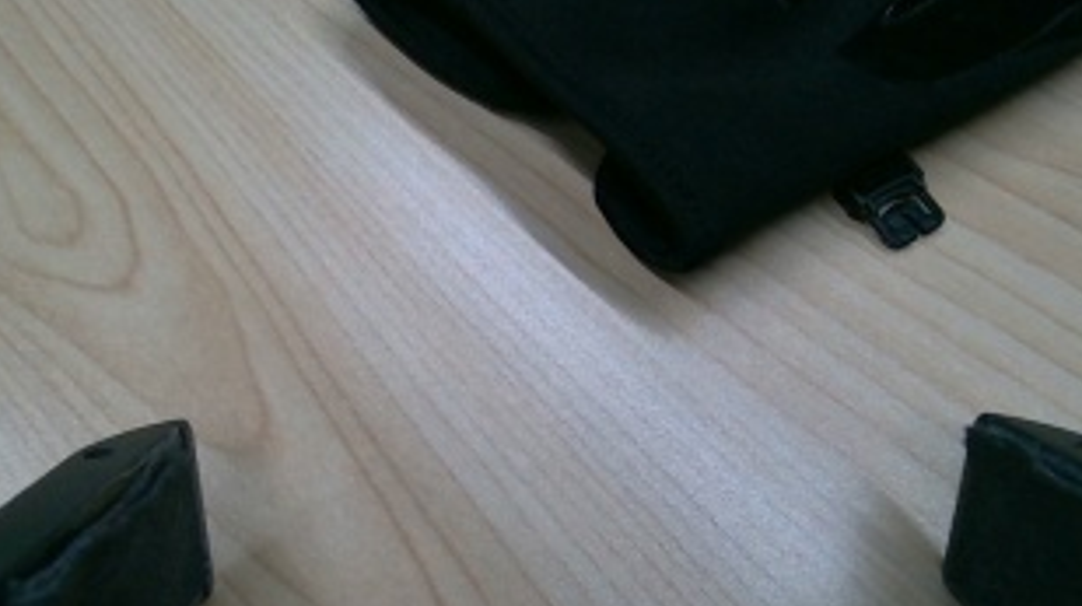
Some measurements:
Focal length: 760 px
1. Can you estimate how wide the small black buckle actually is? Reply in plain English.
For the small black buckle, the width is 12 millimeters.
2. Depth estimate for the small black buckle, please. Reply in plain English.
From the lens, the small black buckle is about 120 millimeters away.
